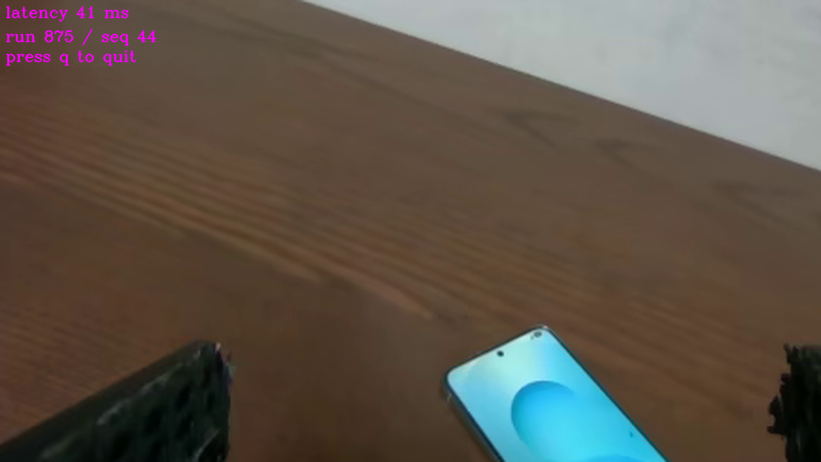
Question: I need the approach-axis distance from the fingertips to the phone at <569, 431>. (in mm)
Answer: approximately 123mm

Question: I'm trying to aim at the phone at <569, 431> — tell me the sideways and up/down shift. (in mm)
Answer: 30mm to the right and 157mm down

